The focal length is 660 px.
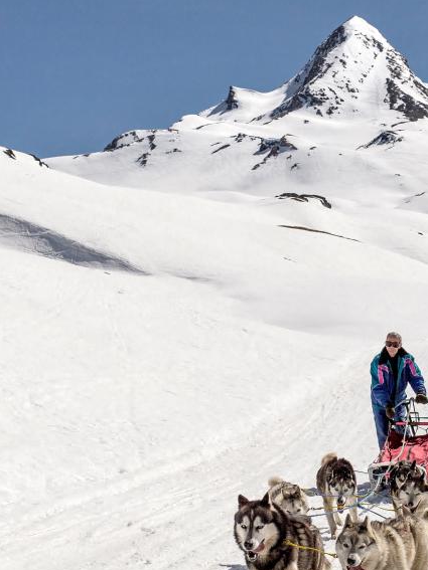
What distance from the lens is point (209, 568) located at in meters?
6.46

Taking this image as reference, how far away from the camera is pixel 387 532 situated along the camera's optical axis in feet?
15.3

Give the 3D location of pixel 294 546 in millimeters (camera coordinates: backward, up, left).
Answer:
(-4918, -2016, -618)

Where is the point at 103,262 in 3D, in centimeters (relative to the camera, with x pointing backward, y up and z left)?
(-3339, 107, 549)

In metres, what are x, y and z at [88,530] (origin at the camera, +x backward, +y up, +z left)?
(-7.95, -3.00, 1.53)

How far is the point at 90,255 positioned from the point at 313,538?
96.4 feet

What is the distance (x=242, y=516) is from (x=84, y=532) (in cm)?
379

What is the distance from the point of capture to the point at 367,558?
14.5 ft

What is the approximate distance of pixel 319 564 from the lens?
5227mm

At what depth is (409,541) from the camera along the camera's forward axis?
482cm

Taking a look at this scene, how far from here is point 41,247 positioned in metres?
33.3

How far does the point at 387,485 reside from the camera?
8078mm

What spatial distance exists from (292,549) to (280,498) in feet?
6.83

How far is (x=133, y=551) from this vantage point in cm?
712

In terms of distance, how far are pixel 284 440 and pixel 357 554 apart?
7.92 metres

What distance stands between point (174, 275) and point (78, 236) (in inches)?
219

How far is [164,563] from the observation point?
22.0ft

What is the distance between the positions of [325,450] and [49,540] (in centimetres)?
525
